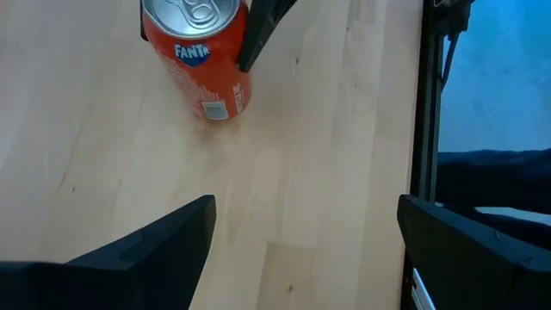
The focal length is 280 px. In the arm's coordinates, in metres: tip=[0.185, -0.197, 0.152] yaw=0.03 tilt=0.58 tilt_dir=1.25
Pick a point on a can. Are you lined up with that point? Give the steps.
Can: pixel (194, 28)
Spot straight below the gripper: (251, 210)
Gap right in the image: about -0.050 m
Gap up in the image: about 0.100 m
Image right, in the arm's axes = (cos(yaw), sin(yaw)) = (cos(0.03), sin(0.03)) = (1.000, 0.030)
Image up, in the arm's axes = (-sin(yaw), cos(yaw)) = (-0.030, 1.000)
Move = gap right * image right + gap up * image up = -0.050 * (1.000, 0.030) + 0.100 * (-0.030, 1.000) = (-0.053, 0.099) m
New position = tip + move = (0.185, -0.197) + (-0.053, 0.099) = (0.132, -0.098) m
Distance to move = sqrt((-0.053)^2 + 0.099^2) = 0.112 m
Lined up (within 0.02 m)? 0.112 >= 0.02, so no
